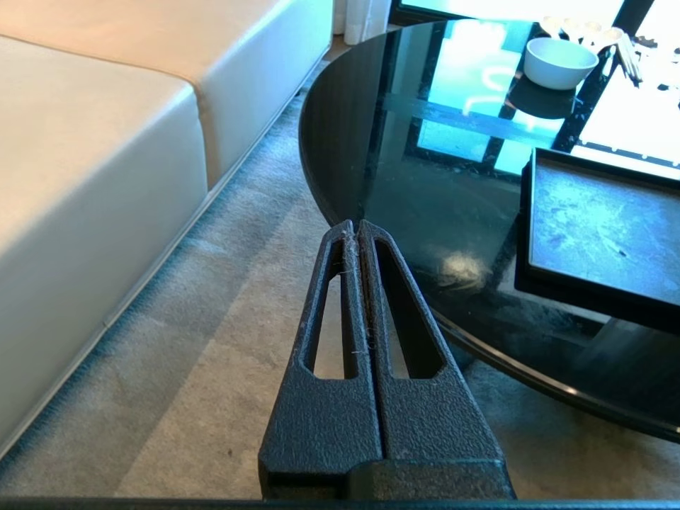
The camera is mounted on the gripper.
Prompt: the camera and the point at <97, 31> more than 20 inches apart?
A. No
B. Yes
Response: B.

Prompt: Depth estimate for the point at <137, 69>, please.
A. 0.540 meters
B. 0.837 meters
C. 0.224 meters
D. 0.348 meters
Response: B.

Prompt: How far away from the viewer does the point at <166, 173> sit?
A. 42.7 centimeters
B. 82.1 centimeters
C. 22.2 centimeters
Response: B.

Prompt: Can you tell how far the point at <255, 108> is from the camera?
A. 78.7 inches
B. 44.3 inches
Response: B.

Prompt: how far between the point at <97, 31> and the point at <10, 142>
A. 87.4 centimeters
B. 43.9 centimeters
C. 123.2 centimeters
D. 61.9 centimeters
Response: B.

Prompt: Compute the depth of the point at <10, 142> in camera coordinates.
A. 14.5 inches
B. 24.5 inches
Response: B.

